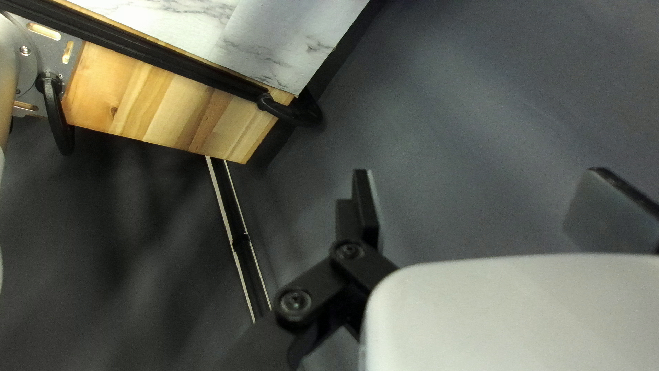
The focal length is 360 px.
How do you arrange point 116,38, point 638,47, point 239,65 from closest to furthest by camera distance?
point 638,47
point 116,38
point 239,65

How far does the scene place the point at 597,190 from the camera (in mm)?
131

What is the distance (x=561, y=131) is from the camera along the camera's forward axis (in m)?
0.362

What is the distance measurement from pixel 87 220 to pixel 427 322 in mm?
624

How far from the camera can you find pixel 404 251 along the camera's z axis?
18.65 inches

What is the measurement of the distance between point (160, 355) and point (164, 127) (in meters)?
0.327

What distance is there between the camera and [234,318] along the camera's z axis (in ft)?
1.976

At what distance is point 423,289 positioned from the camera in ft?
0.239

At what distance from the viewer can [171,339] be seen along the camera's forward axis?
534 millimetres

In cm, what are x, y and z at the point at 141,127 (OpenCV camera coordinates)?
(-25.3, -8.6, 51.6)

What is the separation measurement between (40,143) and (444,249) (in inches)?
24.81

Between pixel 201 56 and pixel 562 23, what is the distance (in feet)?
1.351

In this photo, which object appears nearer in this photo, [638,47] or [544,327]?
[544,327]

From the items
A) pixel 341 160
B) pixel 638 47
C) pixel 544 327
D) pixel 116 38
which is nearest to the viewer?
pixel 544 327

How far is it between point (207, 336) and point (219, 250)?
15.2 centimetres

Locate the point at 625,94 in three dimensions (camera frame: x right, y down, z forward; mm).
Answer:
(277, -84, 327)

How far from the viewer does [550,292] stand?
7.0 centimetres

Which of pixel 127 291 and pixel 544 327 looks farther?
pixel 127 291

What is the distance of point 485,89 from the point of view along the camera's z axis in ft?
1.417

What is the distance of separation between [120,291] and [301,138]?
1.239 feet

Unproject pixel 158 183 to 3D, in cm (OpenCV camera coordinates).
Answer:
(-29.9, -0.7, 67.4)

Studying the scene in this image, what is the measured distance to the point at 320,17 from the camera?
47.4 cm

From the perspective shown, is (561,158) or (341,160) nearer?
(561,158)
